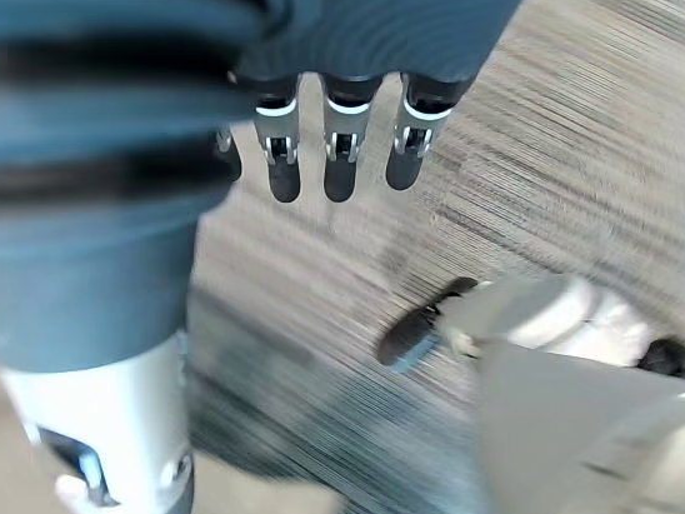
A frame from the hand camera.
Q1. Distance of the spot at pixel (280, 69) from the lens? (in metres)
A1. 0.073 metres from the camera.

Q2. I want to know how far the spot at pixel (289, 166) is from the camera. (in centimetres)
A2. Estimated at 17.8 centimetres.

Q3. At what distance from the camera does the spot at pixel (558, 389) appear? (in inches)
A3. It's roughly 7.7 inches from the lens.

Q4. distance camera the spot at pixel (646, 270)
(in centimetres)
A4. It's 56.9 centimetres away.

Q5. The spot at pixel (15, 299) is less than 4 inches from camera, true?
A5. yes

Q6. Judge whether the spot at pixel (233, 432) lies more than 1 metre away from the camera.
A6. no

